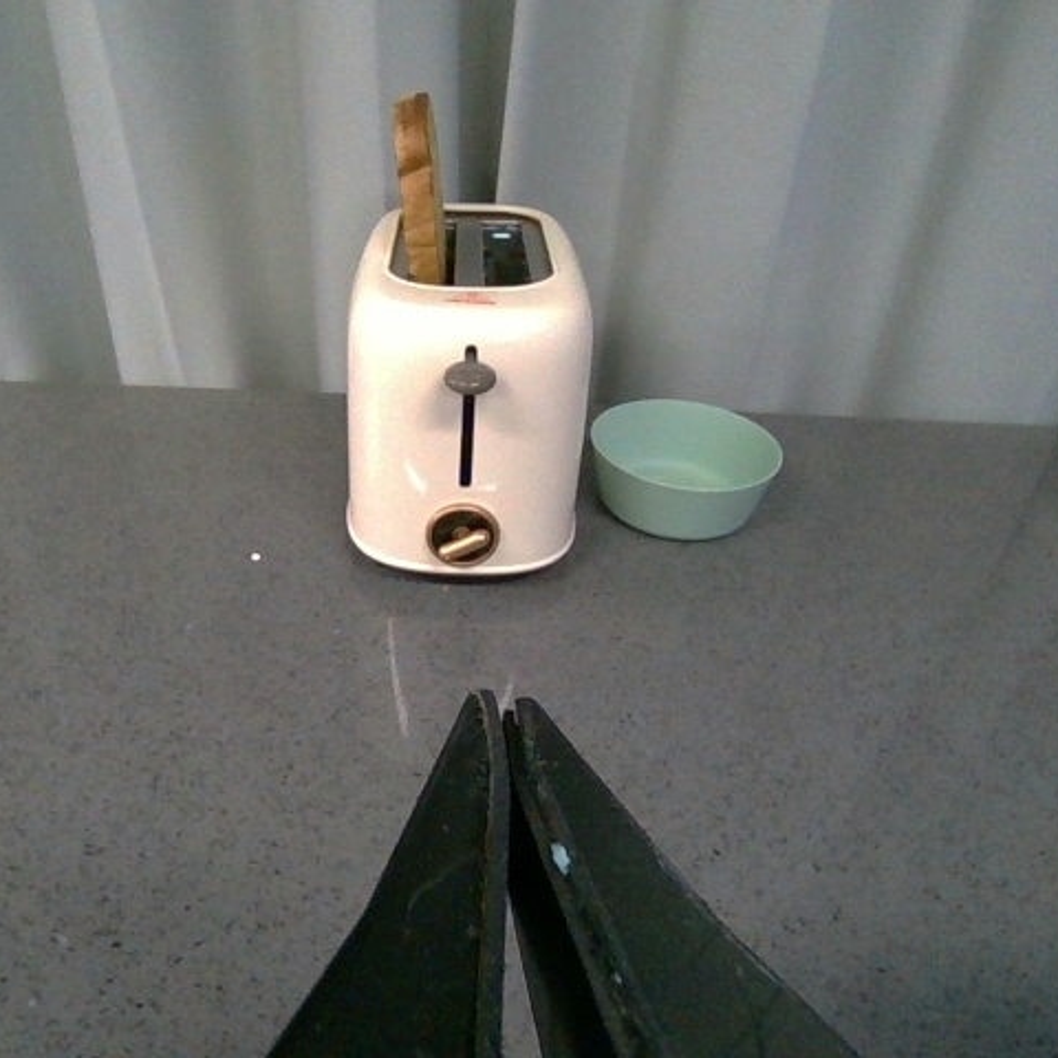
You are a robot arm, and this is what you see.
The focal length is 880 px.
Q1. What's the camera depth reading for the toaster at (468,369), in m? A rough figure will do. Leave out the unit.
A1. 0.41

Q2. The toaster at (468,369) width, in m? A rough figure will do. Leave out the unit.
A2. 0.12

